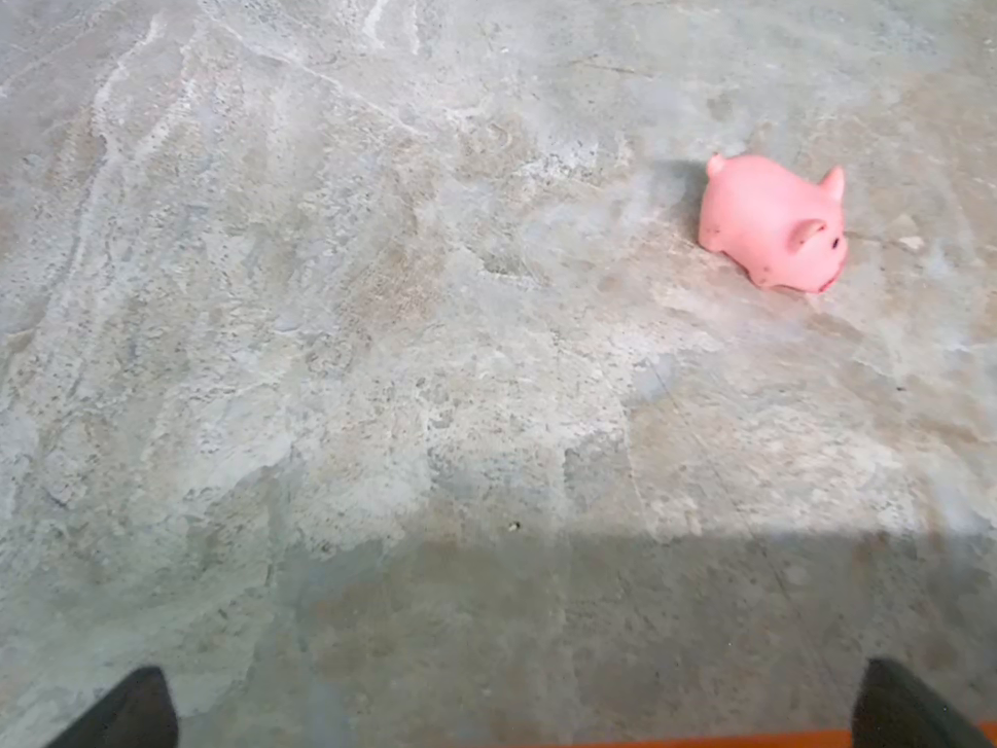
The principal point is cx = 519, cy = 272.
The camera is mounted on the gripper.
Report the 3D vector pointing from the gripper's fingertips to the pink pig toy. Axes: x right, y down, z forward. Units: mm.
(77, -71, 106)
